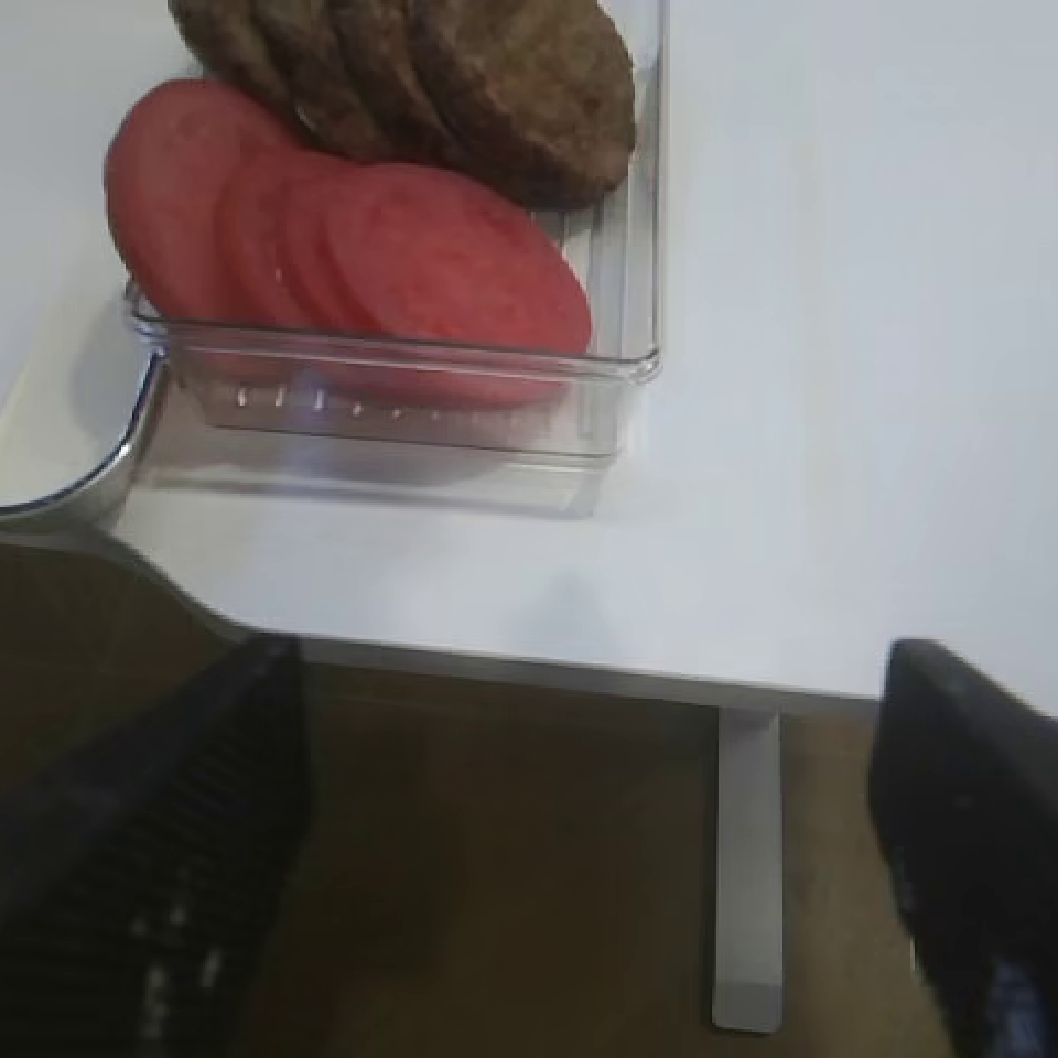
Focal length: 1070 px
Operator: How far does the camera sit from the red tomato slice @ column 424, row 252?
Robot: About 29.1 cm from the camera.
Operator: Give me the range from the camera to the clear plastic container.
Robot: Roughly 28.4 cm from the viewpoint.
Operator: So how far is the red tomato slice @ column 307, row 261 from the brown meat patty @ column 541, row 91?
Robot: Looks like 10.5 cm.
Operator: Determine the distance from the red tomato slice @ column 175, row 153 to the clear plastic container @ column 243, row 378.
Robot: 5.9 cm
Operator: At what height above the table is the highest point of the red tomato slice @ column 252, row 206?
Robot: Its top is 5.1 cm up.
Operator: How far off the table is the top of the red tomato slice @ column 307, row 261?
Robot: It reaches 5.1 cm.
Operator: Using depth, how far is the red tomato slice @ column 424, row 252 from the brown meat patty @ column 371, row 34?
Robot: ~7.1 cm
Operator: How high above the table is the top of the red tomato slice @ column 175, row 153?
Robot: It reaches 6.6 cm.
